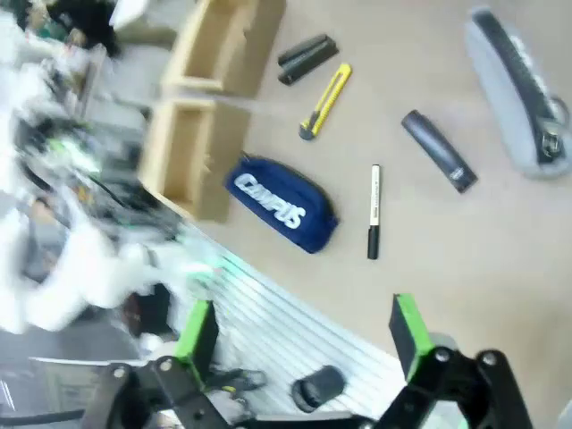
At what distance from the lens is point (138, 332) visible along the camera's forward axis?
2120 millimetres

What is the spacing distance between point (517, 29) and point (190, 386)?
1.674 feet

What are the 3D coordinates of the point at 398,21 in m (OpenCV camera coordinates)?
(0.179, -0.316, 0.424)

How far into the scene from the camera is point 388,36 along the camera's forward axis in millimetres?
437

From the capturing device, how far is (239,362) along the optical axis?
34.64 inches

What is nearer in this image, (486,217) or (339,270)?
(486,217)

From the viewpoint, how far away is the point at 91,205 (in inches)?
81.36

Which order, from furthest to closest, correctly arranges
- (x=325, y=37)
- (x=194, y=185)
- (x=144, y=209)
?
(x=144, y=209)
(x=194, y=185)
(x=325, y=37)

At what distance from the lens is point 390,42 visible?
436mm

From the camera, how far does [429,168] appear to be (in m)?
0.40

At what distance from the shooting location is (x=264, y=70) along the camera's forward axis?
2.050 ft

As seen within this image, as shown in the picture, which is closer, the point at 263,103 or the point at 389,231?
the point at 389,231

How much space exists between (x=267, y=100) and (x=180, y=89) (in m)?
0.41

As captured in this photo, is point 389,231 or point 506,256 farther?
point 389,231

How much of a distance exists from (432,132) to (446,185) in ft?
0.25

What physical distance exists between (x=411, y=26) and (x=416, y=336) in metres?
0.48

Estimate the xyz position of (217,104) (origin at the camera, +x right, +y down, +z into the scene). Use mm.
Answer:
(-135, -226, 591)

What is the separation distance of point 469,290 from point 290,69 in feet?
1.53

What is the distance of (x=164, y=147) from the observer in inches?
29.67

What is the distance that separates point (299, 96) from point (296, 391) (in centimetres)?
59.4

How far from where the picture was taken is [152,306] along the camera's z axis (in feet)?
7.15

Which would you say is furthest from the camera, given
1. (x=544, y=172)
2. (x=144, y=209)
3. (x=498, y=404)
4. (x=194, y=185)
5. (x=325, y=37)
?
(x=144, y=209)

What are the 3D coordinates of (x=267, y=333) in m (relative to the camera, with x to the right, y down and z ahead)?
(-0.049, 0.301, 0.808)
